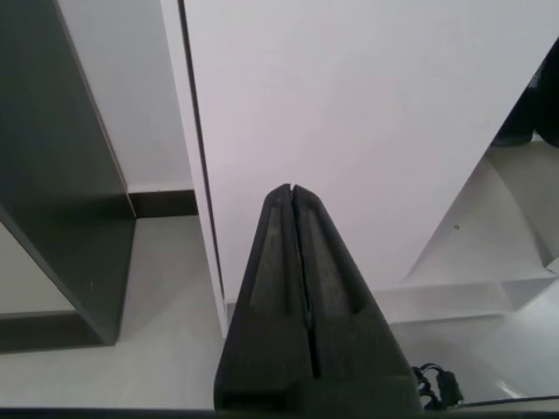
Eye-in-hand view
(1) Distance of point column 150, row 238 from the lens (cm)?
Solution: Approximately 62.5 centimetres.
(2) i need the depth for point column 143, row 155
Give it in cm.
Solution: Approximately 54.9 centimetres.
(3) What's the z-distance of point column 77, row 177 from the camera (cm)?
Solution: Approximately 42.4 centimetres.
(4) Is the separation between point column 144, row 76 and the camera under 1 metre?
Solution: Yes.
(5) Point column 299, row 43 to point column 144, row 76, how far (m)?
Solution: Approximately 0.300 metres.
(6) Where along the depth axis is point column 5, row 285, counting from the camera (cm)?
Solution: Approximately 37.4 centimetres.
